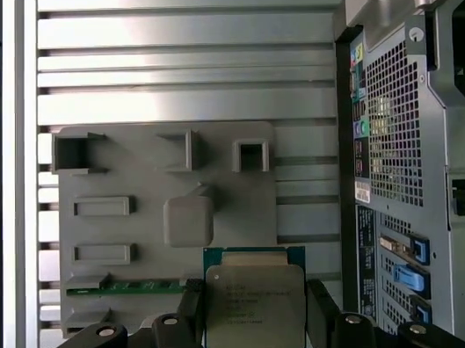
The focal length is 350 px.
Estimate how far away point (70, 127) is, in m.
0.352
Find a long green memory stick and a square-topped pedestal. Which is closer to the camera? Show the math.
Long green memory stick: at (125, 287), depth ≈ 32.8 cm
Square-topped pedestal: at (189, 221), depth ≈ 21.0 cm
Compare the depths: 21.0 < 32.8
Closer to the camera: square-topped pedestal
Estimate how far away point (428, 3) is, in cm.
20.1
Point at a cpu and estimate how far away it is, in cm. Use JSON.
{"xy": [254, 296], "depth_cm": 14.3}
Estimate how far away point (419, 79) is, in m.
0.214
